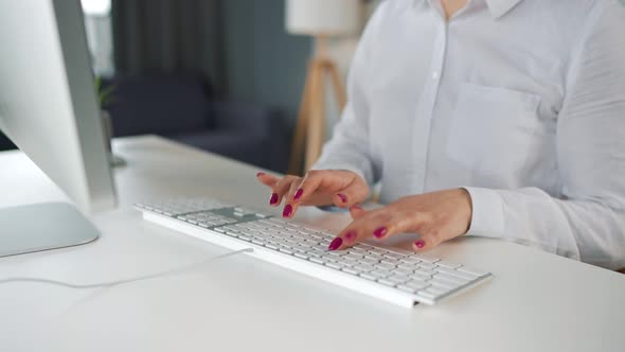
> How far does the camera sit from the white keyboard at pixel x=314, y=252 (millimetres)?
1014 millimetres
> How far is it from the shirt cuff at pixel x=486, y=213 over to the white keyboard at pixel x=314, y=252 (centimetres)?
21.2 centimetres
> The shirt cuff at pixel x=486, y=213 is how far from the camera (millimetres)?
1099 millimetres
